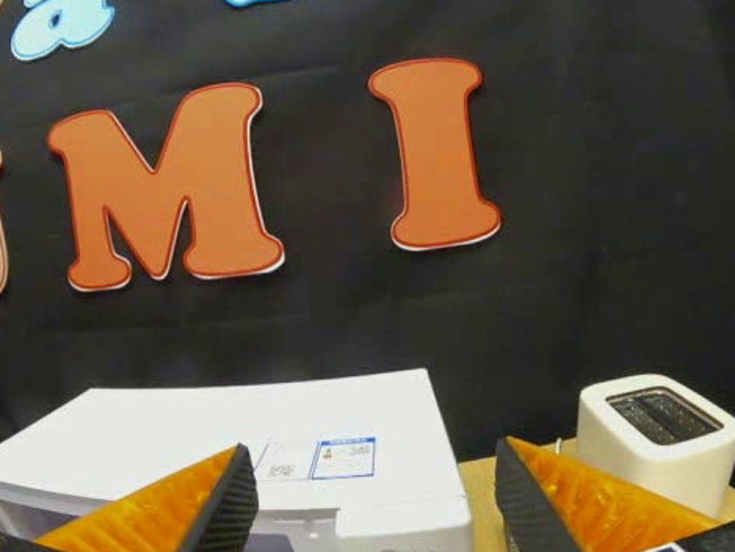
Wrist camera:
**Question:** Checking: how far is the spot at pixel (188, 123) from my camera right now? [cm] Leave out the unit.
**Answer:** 68.1

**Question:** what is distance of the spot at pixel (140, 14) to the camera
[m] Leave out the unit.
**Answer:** 0.660

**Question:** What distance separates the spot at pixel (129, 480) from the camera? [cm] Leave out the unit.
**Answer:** 31.3

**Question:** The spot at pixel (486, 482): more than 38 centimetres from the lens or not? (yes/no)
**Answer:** yes

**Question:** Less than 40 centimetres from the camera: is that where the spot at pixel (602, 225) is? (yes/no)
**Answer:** no

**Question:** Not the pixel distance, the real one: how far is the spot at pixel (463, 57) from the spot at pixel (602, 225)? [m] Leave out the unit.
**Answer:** 0.369

